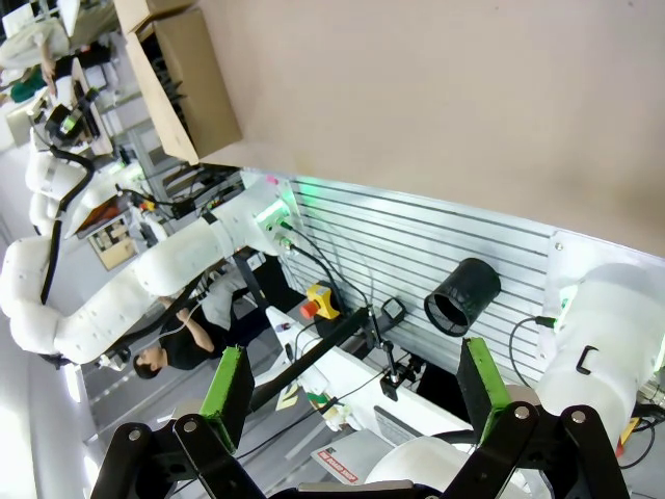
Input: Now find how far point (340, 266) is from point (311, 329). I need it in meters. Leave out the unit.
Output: 0.23
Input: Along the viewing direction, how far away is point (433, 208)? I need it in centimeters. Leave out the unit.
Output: 58
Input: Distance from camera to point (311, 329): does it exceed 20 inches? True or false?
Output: true
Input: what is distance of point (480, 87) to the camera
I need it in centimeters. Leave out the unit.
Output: 26
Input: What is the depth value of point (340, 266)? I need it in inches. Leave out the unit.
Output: 35
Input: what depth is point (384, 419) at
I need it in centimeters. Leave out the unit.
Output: 90
